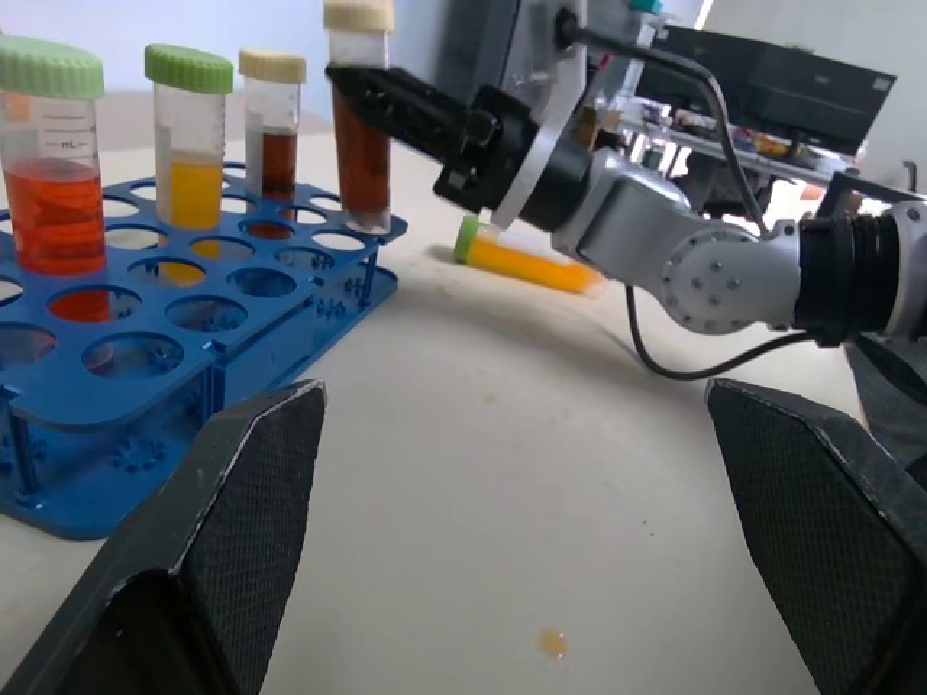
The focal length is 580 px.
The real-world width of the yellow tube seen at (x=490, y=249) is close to 2.7 cm.
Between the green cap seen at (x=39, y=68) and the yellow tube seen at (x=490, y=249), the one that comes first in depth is the green cap.
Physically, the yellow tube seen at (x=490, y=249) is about 10.9 cm in length.
